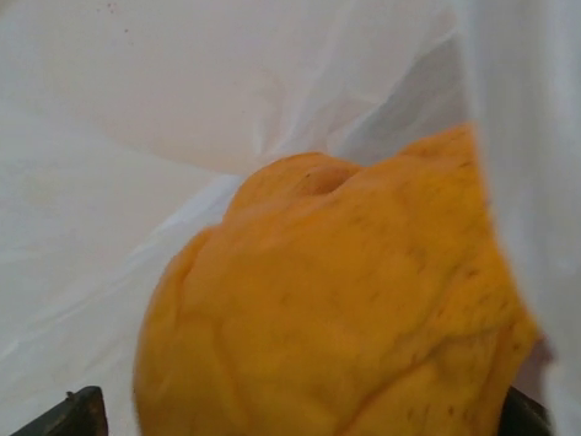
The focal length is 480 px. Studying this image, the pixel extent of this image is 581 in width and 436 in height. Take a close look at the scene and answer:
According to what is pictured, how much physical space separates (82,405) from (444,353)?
64 mm

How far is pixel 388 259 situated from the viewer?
0.274 feet

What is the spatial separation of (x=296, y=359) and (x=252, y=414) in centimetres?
1.1

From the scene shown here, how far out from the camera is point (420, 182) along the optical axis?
0.09 m

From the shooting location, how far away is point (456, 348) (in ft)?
0.26

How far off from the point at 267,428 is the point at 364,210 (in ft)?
0.14

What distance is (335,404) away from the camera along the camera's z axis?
0.07 metres

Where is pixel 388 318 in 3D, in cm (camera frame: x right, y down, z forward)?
(1.6, 1.7, 7.9)

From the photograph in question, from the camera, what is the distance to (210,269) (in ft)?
0.30

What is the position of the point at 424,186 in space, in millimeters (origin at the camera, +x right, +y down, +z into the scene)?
(26, -6, 92)

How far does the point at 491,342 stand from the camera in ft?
0.27

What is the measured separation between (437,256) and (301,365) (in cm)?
3.1

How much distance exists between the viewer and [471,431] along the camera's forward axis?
3.01 inches

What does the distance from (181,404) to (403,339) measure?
1.57 inches

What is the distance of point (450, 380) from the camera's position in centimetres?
7.7

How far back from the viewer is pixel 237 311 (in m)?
0.08

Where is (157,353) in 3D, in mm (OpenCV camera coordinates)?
(-25, 26, 89)

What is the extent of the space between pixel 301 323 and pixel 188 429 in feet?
0.09
